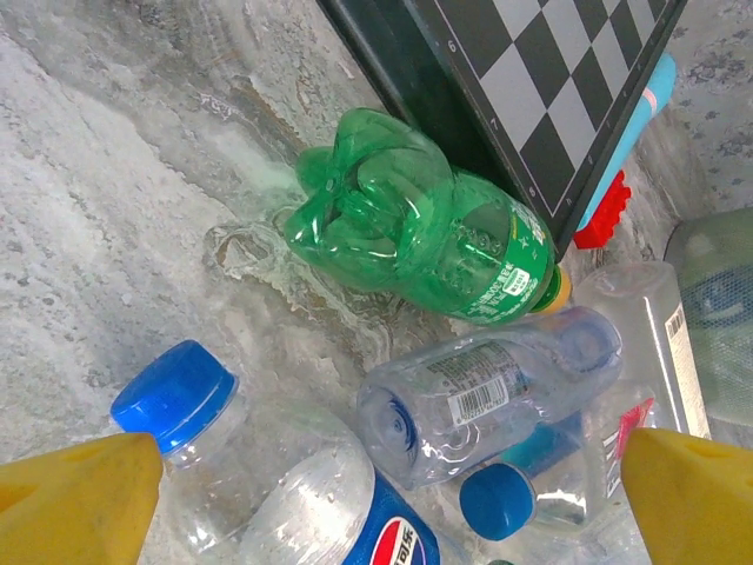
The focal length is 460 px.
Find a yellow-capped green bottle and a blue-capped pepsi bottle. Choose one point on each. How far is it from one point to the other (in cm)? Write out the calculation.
Yellow-capped green bottle: pixel (401, 223), depth ≈ 14.9 cm
Blue-capped pepsi bottle: pixel (273, 483), depth ≈ 12.9 cm
Difference in the image plane ≈ 8.4 cm
Depth difference = 14.9 - 12.9 = 2.0 cm
Total distance = √(difference in the image plane² + depth difference²) = √(8.4² + 2.0²) = 8.6 cm
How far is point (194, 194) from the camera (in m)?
0.165
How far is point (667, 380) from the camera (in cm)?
30.4
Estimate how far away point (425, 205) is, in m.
0.151
